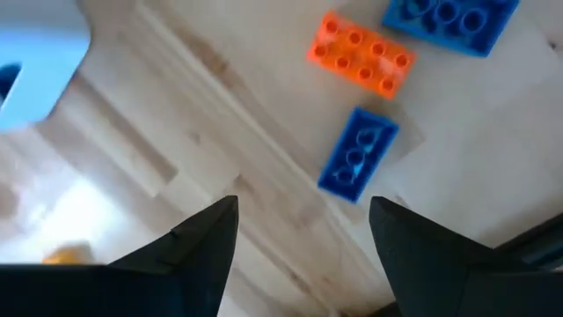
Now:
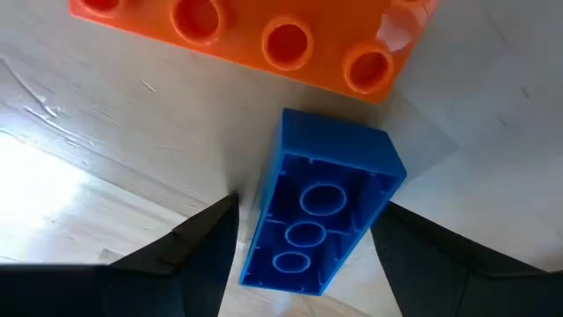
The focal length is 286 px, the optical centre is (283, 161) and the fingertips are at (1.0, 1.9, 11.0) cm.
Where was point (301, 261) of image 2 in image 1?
[348, 181]
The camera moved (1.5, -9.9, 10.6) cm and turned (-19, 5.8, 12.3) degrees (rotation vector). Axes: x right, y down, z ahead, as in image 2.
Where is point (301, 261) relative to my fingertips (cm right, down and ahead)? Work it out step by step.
In image 1: (348, 181)
Lens distortion: small
Without the rotation = (348, 181) rotated by (19, -5.8, -12.3) degrees = (312, 74)
Disparity in y = 74 − 261 = -187 px
Pixels from centre = 74 − 161 = -87 px
Depth = (focal length × move down − pixels from centre × move ahead) / disparity = (286 × (-9.9) − (-87) × 10.6) / (-187) = (-2831.4 − (-922.2)) / (-187) = -1909.2 / (-187) = 10.2 cm
Right of the camera = (x − centre x) × depth / focal length = (301 − 283) × 10.2 / 286 = 0.6 cm
Down from the camera = (y − centre y) × depth / focal length = (261 − 161) × 10.2 / 286 = 3.6 cm
From the fingertips = (right, down, depth) − fingertips = (0.6, 3.6, 10.2) − (1.0, 1.9, 11.0) = (-0.4, 1.7, -0.8) cm
Between the fingers? maybe
